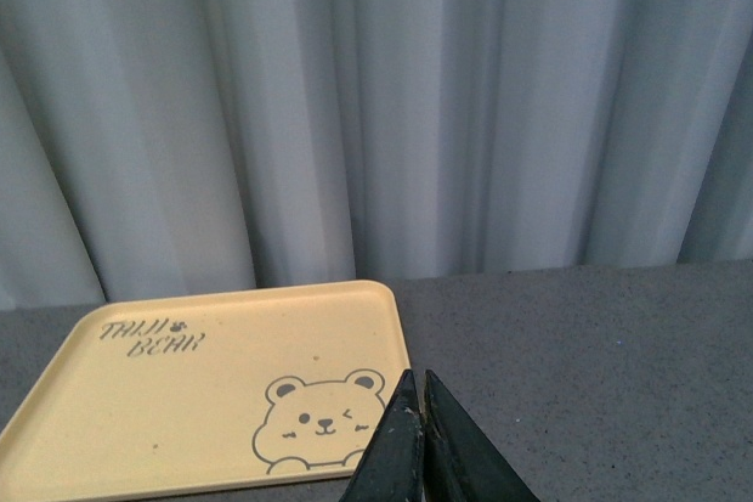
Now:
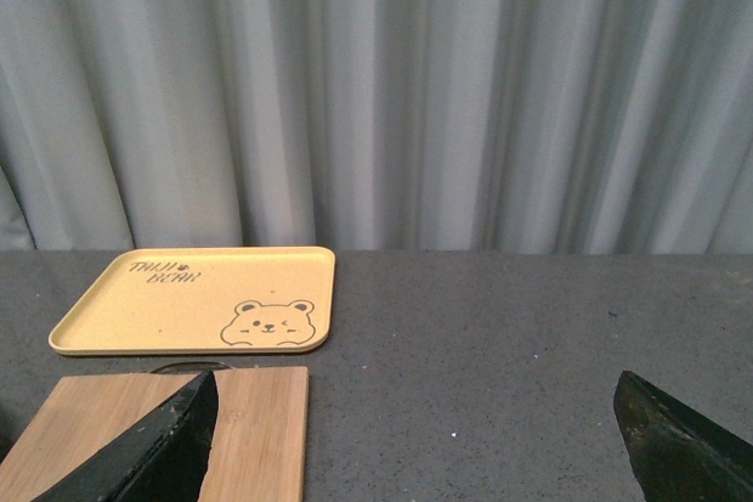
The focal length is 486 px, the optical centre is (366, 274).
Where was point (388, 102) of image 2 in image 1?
[459, 70]
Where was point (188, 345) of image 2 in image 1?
[204, 472]
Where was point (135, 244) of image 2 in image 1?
[106, 295]
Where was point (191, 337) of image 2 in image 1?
[206, 454]
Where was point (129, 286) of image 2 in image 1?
[101, 365]
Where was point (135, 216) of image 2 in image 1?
[103, 258]
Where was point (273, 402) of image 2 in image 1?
out of view
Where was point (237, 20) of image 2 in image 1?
out of view
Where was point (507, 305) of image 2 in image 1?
[661, 352]
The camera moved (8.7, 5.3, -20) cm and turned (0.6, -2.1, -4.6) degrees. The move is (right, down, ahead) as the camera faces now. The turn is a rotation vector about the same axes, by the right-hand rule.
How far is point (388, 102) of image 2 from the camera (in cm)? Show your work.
In image 1: (459, 70)
Lens distortion: small
Without the rotation = (459, 70) rotated by (-0.6, 2.1, 4.6) degrees = (493, 83)
Shift in x = 493 − 388 = 105 px
Pixels from centre = 493 − 366 = 127 px
Depth = (focal length × move right − pixels from centre × move ahead) / shift = (486 × 8.7 − 127 × (-20)) / 105 = (4228.2 − (-2540)) / 105 = 6768.2 / 105 = 64.5 cm
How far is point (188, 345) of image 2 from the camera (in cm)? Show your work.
In image 1: (204, 472)
Lens distortion: small
Without the rotation = (204, 472) rotated by (-0.6, 2.1, 4.6) degrees = (208, 463)
Shift in y = 463 − 345 = 118 px
Pixels from centre = 463 − 274 = 189 px
Depth = (focal length × move down − pixels from centre × move ahead) / shift = (486 × 5.3 − 189 × (-20)) / 118 = (2575.8 − (-3780)) / 118 = 6355.8 / 118 = 53.9 cm
